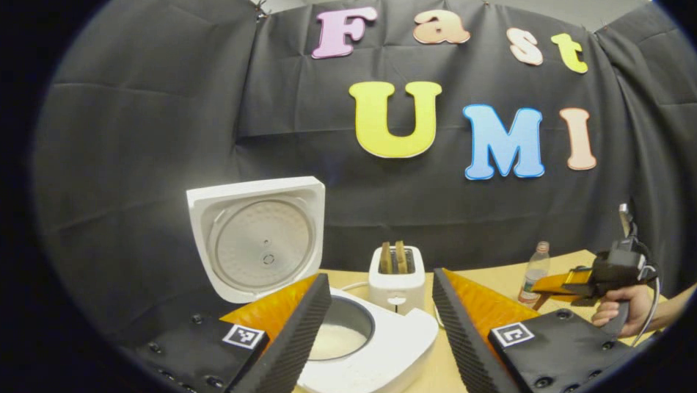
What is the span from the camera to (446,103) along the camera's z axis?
73.9 centimetres

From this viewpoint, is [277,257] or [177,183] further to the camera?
[177,183]

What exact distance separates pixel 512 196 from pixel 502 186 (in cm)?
6.3

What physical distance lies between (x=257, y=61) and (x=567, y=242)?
67.39 inches

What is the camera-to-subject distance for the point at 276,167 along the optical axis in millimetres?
900

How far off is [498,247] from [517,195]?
0.256 metres

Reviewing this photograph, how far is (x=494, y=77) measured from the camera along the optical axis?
663 millimetres

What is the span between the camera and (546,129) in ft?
2.115

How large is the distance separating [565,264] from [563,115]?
0.697 metres

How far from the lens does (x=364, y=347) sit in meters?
0.291

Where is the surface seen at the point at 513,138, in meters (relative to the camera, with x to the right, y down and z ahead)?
(0.618, -0.236, 0.692)

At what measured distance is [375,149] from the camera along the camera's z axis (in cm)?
82.0

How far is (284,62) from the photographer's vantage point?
83.5 centimetres

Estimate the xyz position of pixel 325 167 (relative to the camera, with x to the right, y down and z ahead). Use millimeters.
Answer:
(-88, -123, 867)

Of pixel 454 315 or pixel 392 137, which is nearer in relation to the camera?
pixel 454 315

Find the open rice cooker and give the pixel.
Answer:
(355, 347)

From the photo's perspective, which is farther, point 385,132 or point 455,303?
point 385,132

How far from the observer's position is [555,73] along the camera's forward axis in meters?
0.572
